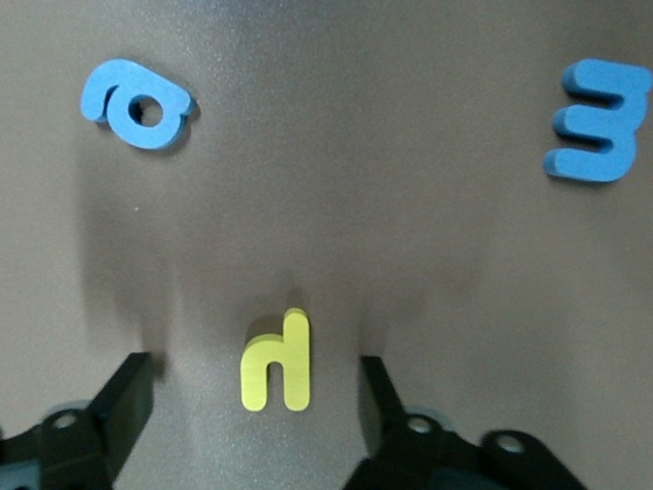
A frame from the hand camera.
My hand camera: how far up or down to the small blue foam letter @ (618, 84) from my aim? -> up by 0.104 m
Does the end effector have to travel left to line up with the small blue foam letter @ (618, 84)? (Y/N) -> N
please estimate depth for the small blue foam letter @ (618, 84) -> 0.138 m
